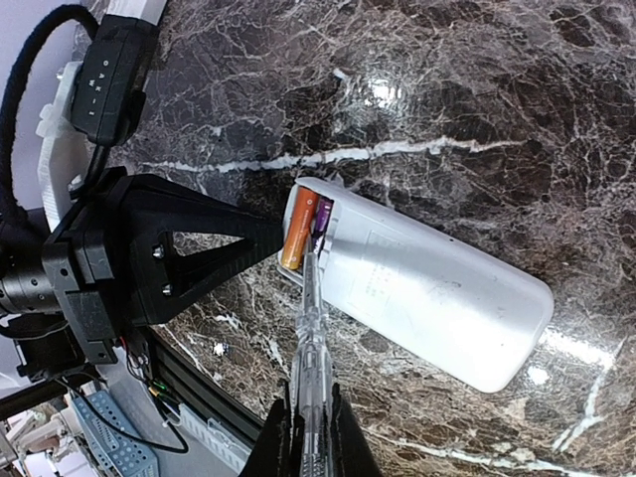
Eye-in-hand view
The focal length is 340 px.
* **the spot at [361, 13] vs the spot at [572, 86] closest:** the spot at [572, 86]
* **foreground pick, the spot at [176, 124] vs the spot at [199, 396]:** the spot at [176, 124]
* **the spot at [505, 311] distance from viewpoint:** 11 centimeters
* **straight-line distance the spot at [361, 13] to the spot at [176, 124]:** 16 centimeters
